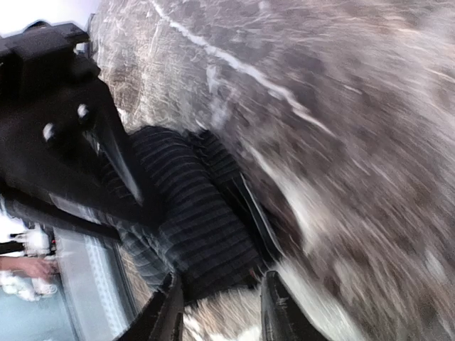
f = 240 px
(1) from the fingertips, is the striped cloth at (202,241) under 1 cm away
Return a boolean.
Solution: False
